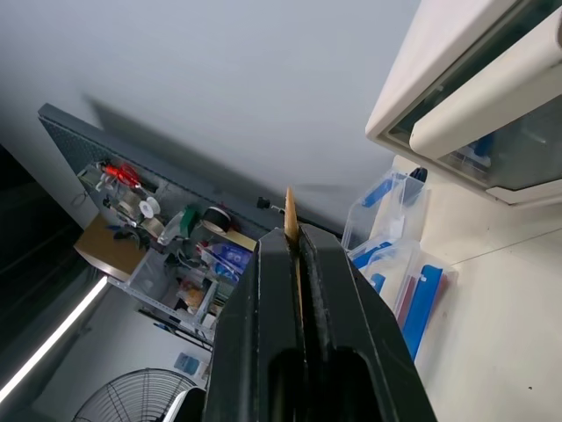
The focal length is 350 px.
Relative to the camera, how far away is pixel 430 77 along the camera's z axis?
23.2 cm

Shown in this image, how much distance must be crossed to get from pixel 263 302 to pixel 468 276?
38.5 centimetres

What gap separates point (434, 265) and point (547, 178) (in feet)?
0.541

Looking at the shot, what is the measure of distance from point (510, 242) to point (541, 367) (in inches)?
5.02

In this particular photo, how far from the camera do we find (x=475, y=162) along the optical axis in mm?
290

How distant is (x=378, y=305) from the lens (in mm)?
66

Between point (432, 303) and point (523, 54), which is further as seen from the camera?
point (432, 303)

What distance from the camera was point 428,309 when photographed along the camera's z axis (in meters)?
0.379

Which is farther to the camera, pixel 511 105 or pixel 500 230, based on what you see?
pixel 500 230

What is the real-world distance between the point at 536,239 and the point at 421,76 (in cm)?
19.7

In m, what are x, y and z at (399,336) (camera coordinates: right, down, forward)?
(0.022, 0.022, 0.062)

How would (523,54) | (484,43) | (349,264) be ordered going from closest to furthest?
1. (349,264)
2. (523,54)
3. (484,43)

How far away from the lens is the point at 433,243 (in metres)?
0.490

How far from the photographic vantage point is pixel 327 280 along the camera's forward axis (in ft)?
0.226

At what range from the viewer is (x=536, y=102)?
0.522 feet

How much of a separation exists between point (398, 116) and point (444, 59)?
0.073 metres

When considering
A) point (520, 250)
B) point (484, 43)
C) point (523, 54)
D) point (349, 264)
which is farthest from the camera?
point (520, 250)

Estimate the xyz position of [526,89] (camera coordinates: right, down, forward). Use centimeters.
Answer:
(11.4, -5.5, 15.6)

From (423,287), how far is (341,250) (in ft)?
1.148

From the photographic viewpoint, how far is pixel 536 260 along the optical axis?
11.93 inches

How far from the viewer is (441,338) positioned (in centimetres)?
36.9

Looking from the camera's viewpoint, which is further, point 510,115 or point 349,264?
point 510,115

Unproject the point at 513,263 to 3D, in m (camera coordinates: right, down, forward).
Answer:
(0.226, 0.050, 0.327)
